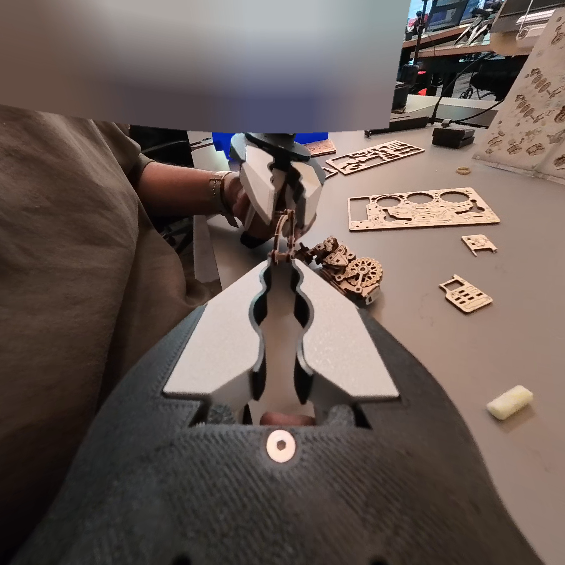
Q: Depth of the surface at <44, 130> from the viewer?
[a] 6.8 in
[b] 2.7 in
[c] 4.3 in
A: a
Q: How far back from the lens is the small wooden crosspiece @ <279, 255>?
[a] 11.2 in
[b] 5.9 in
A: b
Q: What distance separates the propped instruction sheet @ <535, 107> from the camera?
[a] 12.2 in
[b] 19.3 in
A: a
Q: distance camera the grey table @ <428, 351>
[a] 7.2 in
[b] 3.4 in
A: a
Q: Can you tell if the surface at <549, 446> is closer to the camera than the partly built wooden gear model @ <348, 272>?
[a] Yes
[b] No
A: a
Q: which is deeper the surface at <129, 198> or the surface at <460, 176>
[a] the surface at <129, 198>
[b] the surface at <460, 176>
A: b
